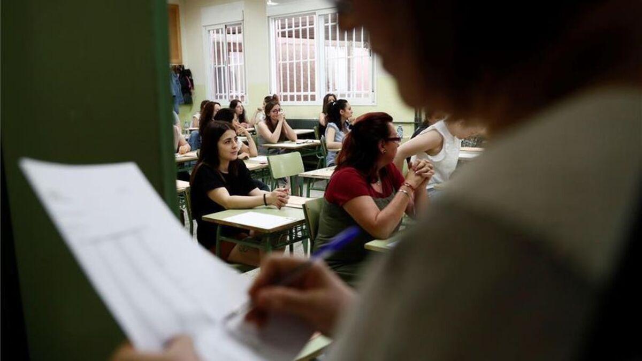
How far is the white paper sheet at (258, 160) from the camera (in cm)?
562.9
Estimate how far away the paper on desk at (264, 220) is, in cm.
298.4
